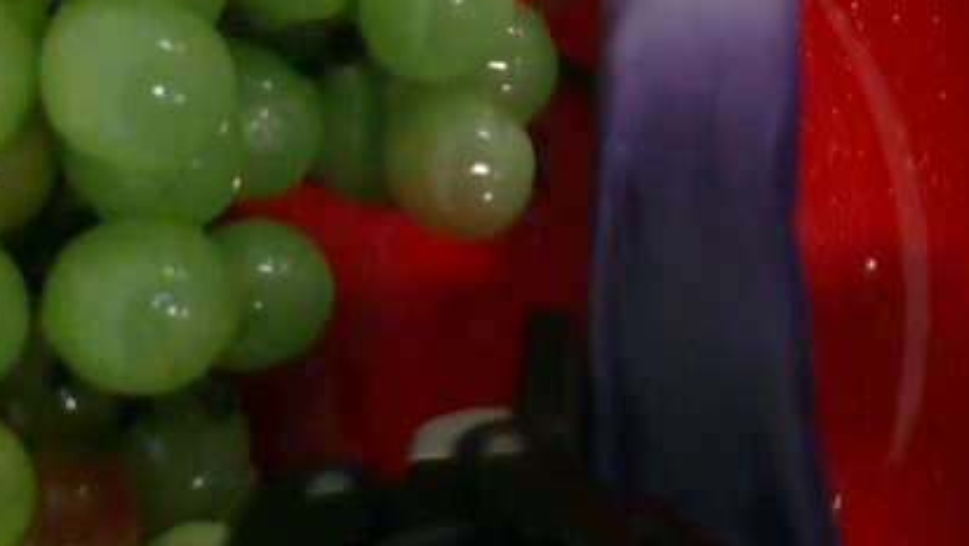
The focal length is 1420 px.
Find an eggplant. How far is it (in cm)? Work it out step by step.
Pixel: (699, 335)
Edge pixels: (601, 149), (796, 137)
Size in the image = sqrt((796 - 601)^2 + (149 - 137)^2) = 195 px
Real size ≈ 2.6 cm
Distance = focal length * real size / size in the image = 1420 * 2.6 / 195 = 18.9 cm
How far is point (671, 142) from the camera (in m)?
0.188
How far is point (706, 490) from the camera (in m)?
0.180
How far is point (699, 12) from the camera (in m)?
0.192
